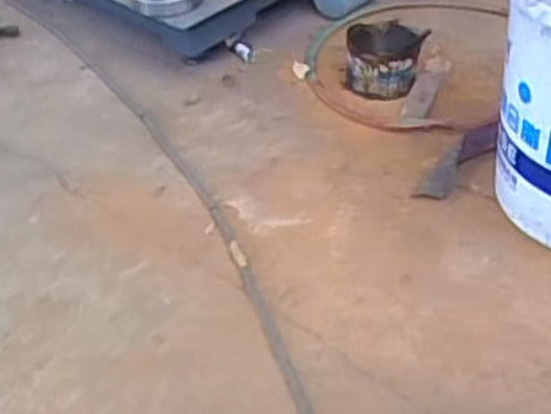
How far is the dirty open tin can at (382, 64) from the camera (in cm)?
108.7
